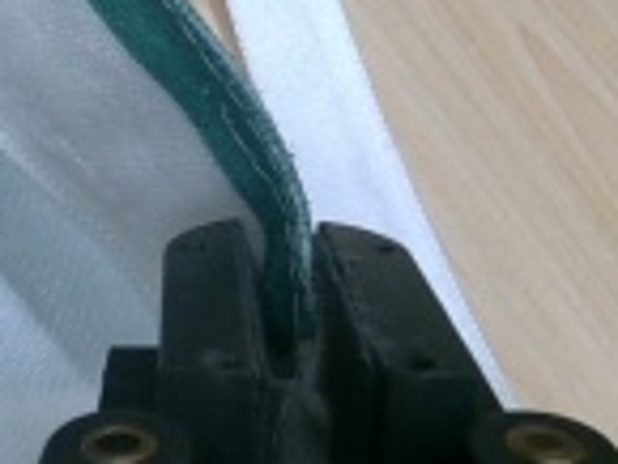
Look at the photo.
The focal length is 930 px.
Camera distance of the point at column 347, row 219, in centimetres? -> Around 18.9 cm.
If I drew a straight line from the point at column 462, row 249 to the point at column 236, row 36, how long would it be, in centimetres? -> Around 6.6 cm.
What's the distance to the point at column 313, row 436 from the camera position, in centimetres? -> Around 9.1 cm.
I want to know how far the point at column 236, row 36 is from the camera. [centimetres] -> Around 19.1 cm.
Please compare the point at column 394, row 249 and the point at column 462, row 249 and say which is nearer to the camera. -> The point at column 394, row 249.
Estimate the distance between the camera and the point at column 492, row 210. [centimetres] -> Around 20.8 cm.
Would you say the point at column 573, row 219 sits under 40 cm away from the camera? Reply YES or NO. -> YES.
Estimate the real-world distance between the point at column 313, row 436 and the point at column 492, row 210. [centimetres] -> Around 12.6 cm.
